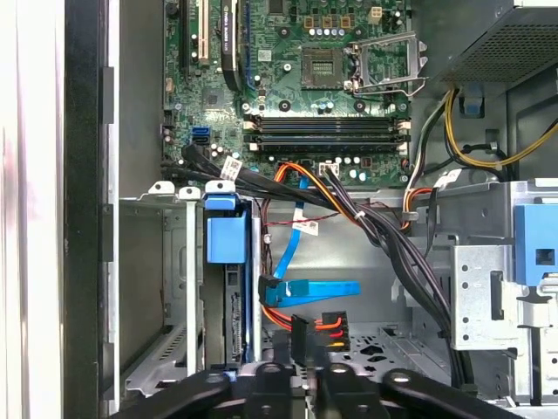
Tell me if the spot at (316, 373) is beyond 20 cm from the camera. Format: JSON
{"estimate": false}
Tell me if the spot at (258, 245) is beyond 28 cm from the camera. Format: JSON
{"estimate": false}
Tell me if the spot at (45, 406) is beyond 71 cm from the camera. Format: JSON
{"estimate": false}
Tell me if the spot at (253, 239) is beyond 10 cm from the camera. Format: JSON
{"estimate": true}
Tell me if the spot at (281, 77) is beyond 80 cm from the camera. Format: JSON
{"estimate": false}
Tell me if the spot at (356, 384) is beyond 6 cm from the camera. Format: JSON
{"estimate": true}
